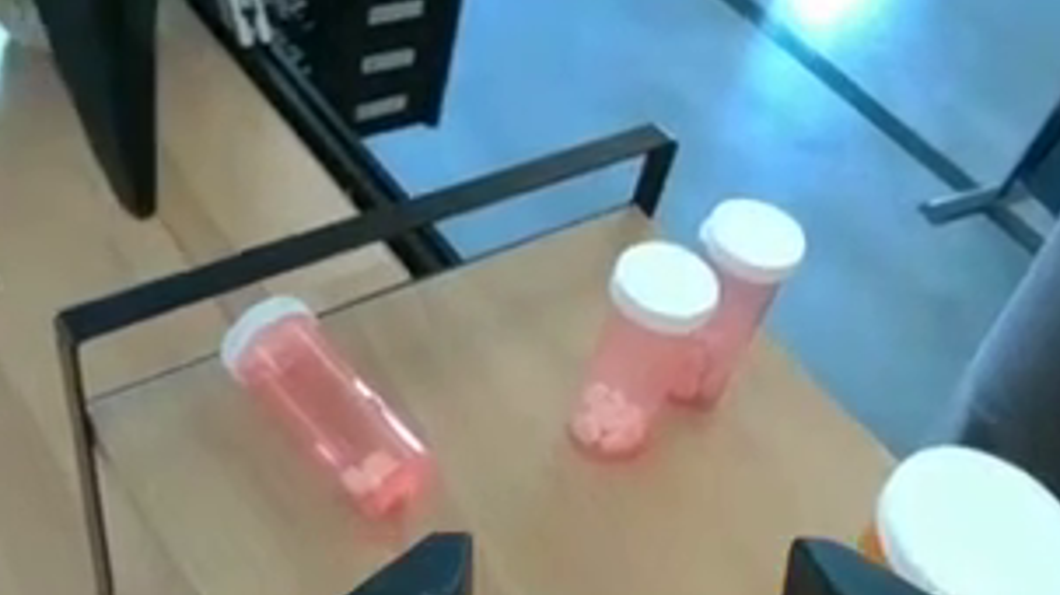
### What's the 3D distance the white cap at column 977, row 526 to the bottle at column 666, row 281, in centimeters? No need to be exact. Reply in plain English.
The direct distance between the white cap at column 977, row 526 and the bottle at column 666, row 281 works out to 11 centimeters.

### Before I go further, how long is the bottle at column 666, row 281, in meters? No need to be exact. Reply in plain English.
The span of the bottle at column 666, row 281 along its longest direction is 0.07 meters.

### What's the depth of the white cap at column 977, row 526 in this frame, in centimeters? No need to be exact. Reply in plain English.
The white cap at column 977, row 526 appears at a camera distance of 25 centimeters.

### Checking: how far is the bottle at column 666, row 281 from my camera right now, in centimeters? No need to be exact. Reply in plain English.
The bottle at column 666, row 281 appears at a camera distance of 32 centimeters.

